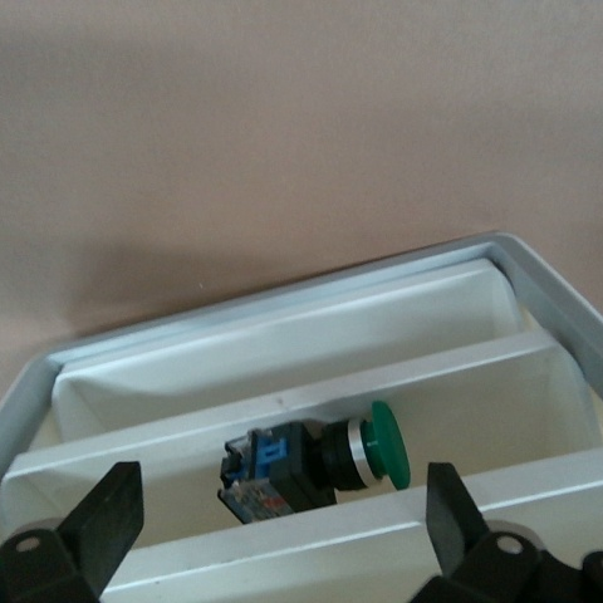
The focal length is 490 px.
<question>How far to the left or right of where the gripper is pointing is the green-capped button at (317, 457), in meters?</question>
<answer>right: 0.011 m</answer>
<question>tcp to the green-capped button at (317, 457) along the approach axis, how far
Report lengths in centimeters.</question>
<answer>3.7 cm</answer>
